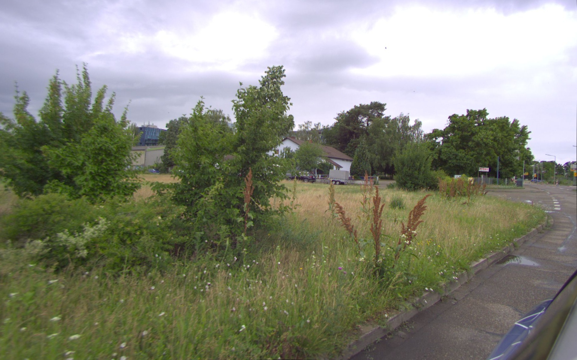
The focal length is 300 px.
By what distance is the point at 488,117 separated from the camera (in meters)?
45.7

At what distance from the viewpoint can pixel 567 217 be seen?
11687mm

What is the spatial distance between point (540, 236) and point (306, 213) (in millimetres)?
6239

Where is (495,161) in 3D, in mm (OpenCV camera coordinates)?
(29075, -2002, 41122)

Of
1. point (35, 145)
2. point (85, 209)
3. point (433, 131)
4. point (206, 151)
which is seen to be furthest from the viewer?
point (433, 131)

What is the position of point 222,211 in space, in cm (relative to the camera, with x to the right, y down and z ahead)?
(-97, 52, 463)

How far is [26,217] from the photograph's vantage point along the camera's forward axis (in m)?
3.16

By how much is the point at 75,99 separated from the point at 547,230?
1232 centimetres

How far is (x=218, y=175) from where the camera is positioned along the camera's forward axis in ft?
16.4

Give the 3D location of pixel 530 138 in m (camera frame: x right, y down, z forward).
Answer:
(51.39, -7.72, 62.24)

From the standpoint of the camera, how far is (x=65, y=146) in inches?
205

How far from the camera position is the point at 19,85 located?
205 inches

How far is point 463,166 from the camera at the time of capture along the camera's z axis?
3762 centimetres

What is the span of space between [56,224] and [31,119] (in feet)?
9.27

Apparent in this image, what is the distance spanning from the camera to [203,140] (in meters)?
5.01

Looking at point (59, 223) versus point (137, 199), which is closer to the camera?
point (59, 223)

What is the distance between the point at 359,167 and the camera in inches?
1722

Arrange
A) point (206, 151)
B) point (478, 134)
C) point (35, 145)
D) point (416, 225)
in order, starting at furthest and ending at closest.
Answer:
1. point (478, 134)
2. point (416, 225)
3. point (35, 145)
4. point (206, 151)

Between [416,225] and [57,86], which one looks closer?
[57,86]

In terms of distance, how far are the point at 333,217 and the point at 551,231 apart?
22.1 feet

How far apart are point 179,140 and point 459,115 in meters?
43.5

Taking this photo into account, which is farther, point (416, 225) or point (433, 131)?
point (433, 131)

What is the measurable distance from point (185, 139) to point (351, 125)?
254 ft
